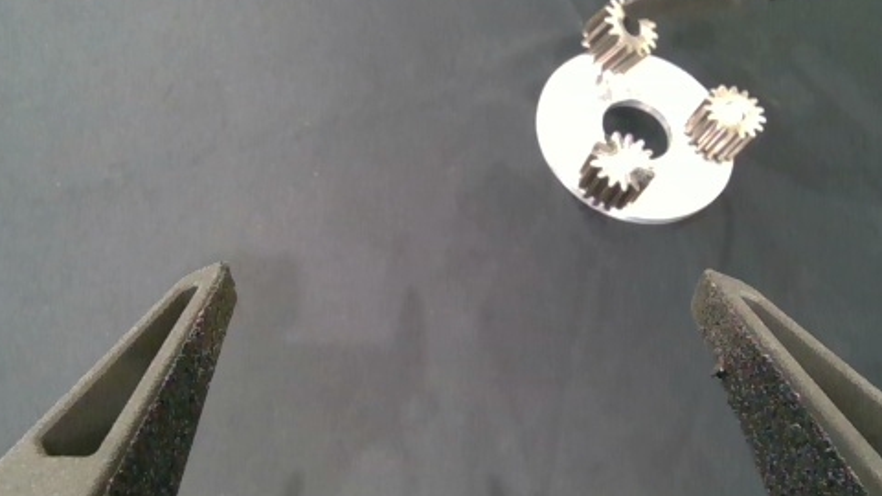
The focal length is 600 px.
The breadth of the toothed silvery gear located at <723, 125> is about 2.2 centimeters.
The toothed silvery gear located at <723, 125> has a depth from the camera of 22.7 centimeters.
